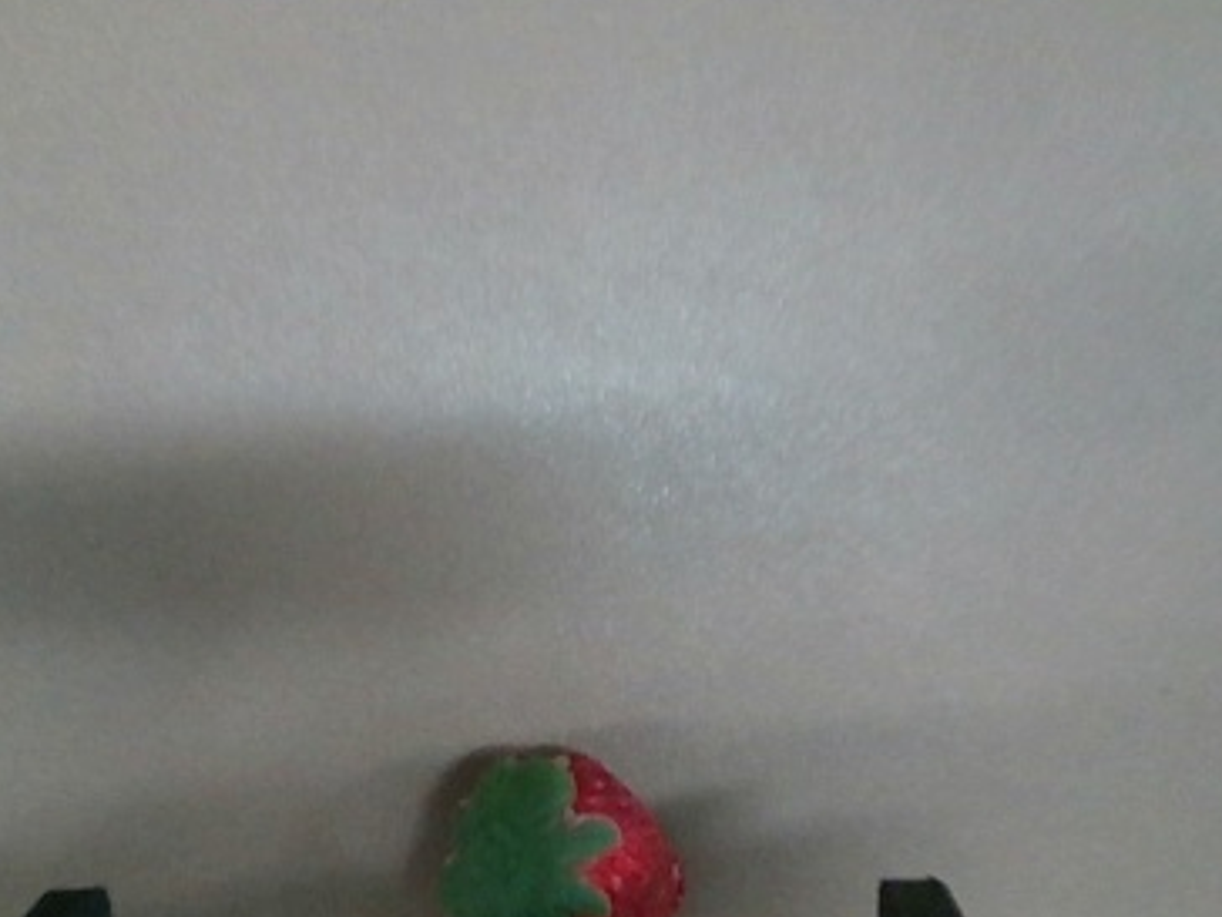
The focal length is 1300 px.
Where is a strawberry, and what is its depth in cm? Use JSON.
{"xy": [558, 871], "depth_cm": 17.7}
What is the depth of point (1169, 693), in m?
0.212
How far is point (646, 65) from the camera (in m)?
0.205
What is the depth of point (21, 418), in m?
0.192
